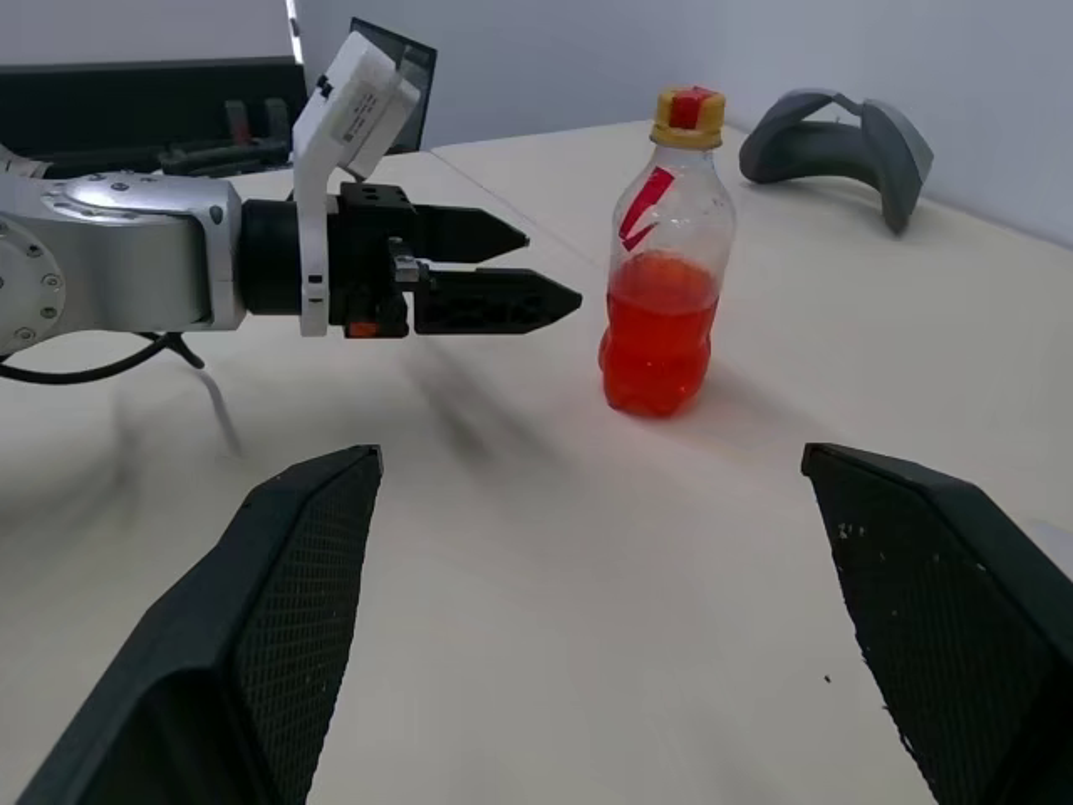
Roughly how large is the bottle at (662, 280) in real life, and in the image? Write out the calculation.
Actual size: about 15.9 cm
Edge pixels: (637, 413), (700, 88)
Apparent size = sqrt((700 - 637)^2 + (413 - 88)^2) = 331 px
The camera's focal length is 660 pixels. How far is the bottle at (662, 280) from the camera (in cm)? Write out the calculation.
Distance from the camera = focal length * actual size / apparent size = 660 * 15.9 / 331 = 31.7 cm
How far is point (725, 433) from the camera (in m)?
0.350
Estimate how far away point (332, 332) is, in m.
0.415
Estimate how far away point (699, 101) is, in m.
0.271
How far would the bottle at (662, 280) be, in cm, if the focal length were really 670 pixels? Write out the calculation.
Distance from the camera = focal length * actual size / apparent size = 670 * 15.9 / 331 = 32.2 cm
